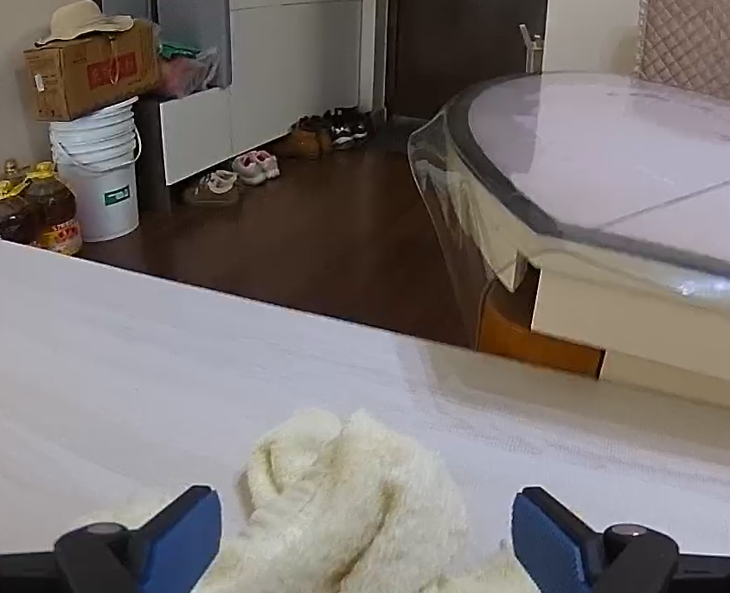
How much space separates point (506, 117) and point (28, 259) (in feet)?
1.38

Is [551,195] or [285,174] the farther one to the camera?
[285,174]

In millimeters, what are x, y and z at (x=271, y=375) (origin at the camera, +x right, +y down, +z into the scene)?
(-53, 44, 357)

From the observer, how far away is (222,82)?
235.6 centimetres

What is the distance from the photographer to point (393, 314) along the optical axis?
1.74 metres

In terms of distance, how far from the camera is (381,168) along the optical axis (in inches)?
112.24

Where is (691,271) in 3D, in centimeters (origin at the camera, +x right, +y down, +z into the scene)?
(16.3, -1.5, 29.4)

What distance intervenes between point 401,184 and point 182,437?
2439mm

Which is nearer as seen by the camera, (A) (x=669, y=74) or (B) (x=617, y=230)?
(B) (x=617, y=230)

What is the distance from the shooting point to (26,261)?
0.48 meters

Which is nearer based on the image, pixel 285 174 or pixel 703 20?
pixel 703 20

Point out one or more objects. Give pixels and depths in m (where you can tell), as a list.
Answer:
- towel [355,543]
- cardboard box [91,72]: 1.811 m

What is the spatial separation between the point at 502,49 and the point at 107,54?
2.05 metres

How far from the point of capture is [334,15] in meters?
2.99

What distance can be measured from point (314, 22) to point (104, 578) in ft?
10.12

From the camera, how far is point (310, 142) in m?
2.86

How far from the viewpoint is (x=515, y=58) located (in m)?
3.10

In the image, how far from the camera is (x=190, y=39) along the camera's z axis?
2317 millimetres
